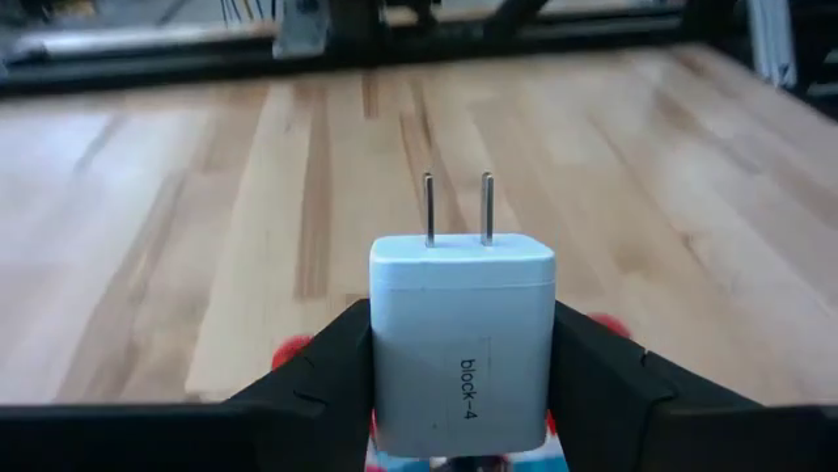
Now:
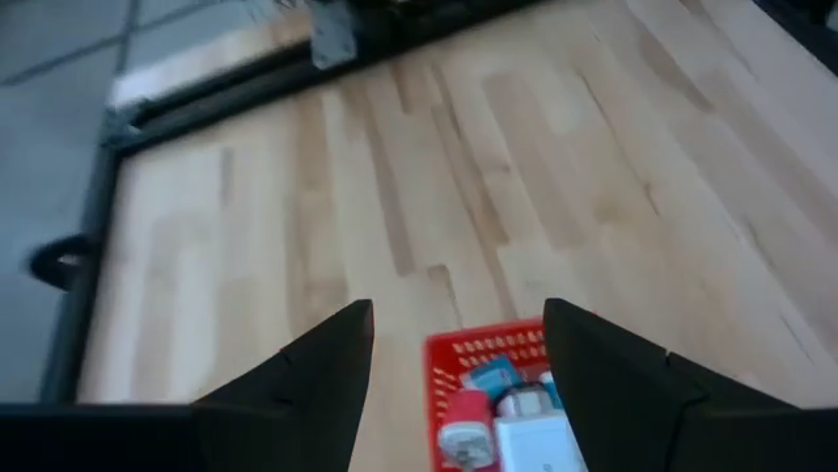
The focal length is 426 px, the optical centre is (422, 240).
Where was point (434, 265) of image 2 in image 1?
[355, 293]
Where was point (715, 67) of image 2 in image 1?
[750, 134]
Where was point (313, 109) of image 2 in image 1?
[254, 97]
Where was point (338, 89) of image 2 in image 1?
[293, 84]
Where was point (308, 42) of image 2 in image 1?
[272, 36]
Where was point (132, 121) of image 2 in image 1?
[9, 62]
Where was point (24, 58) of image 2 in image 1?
out of view
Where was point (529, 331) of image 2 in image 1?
hidden
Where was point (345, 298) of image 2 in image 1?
[194, 318]
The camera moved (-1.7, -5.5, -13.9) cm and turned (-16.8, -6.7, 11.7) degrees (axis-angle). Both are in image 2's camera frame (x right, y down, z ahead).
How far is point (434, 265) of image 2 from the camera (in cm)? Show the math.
In image 1: (355, 293)
Lens distortion: small
Without the rotation = (355, 293) rotated by (16.8, 6.7, -11.7) degrees = (404, 175)
Disparity in y = 175 - 265 = -90 px
Pixels from centre = 175 - 240 = -65 px
Depth = (focal length * move down - pixels from centre * move ahead) / disparity = (426 * (-5.5) - (-65) * (-13.9)) / (-90) = (-2343 - 903.5) / (-90) = -3246.5 / (-90) = 36.1 cm
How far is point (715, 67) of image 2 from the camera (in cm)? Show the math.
In image 1: (750, 134)
Lens distortion: small
Without the rotation = (750, 134) rotated by (16.8, 6.7, -11.7) degrees = (852, -131)
Disparity in y = -131 - 67 = -198 px
Pixels from centre = -131 - 240 = -371 px
Depth = (focal length * move down - pixels from centre * move ahead) / disparity = (426 * (-5.5) - (-371) * (-13.9)) / (-198) = (-2343 - 5156.9) / (-198) = -7499.9 / (-198) = 37.9 cm
